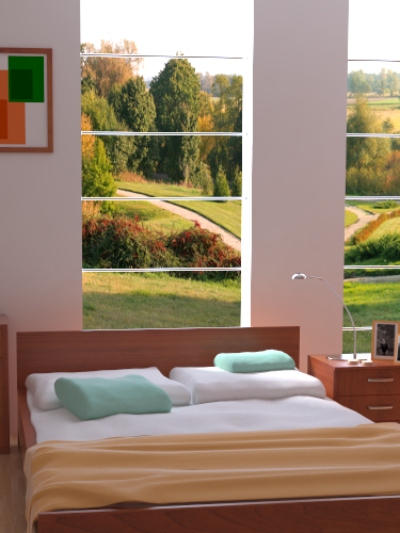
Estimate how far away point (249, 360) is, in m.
4.469
